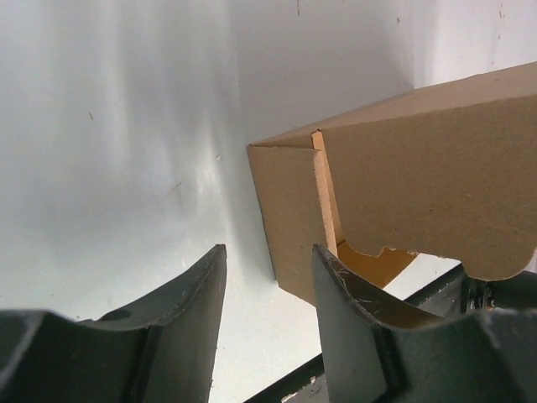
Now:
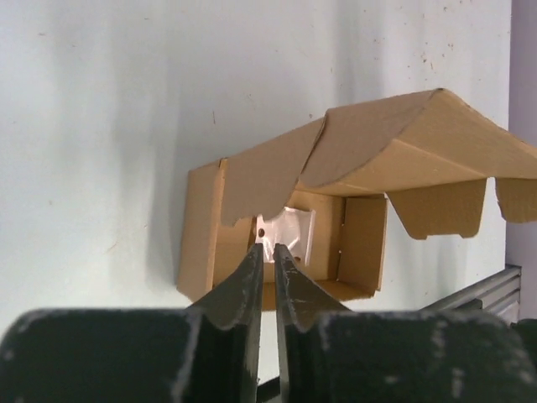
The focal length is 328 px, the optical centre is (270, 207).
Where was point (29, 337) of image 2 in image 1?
on the gripper
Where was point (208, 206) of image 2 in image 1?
moved
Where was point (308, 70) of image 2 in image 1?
out of view
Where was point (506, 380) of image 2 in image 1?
on the gripper
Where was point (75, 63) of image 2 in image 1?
out of view
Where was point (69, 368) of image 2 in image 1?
on the gripper
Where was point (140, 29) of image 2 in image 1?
out of view
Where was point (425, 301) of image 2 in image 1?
hidden
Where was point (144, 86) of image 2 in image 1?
out of view
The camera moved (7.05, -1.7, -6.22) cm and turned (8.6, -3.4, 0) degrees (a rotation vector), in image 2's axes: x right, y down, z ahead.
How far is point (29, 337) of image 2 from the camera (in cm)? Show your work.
In image 1: it moves with the camera, so can't triangulate
Depth by eye ≈ 3.3 cm
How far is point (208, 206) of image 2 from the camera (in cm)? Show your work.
In image 1: it moved, so can't triangulate
Depth by eye ≈ 21.0 cm
